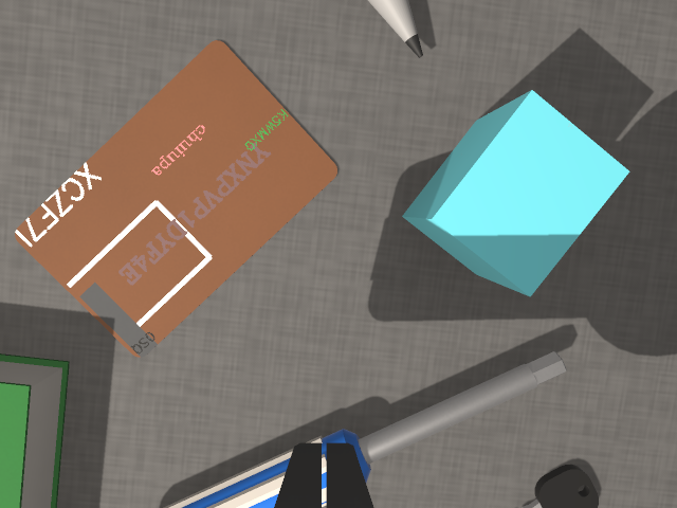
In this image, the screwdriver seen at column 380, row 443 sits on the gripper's right.
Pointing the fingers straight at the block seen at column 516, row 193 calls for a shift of 45 mm to the right and 55 mm up.
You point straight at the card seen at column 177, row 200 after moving 44 mm to the left and 40 mm up.
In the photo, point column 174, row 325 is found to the left of the gripper.
